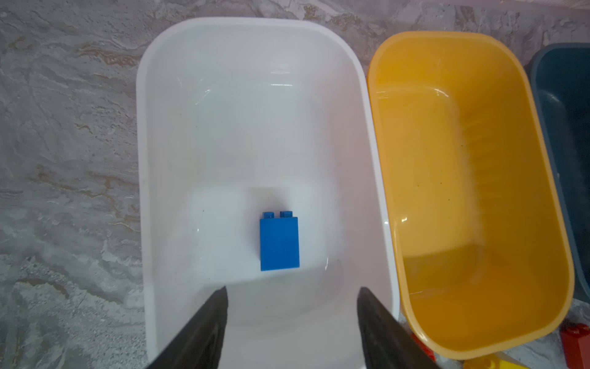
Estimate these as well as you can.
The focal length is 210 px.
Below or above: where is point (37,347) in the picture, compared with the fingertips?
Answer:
Point (37,347) appears below the fingertips in the picture.
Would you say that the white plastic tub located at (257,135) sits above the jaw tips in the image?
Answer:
Yes.
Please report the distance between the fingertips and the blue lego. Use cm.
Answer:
Something like 7.7 cm.
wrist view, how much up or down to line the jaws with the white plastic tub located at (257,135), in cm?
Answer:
Moving 3.3 cm up aligns it.
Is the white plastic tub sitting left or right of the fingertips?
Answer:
It's left for the white plastic tub.
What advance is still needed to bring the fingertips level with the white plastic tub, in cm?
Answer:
About 14.3 cm.
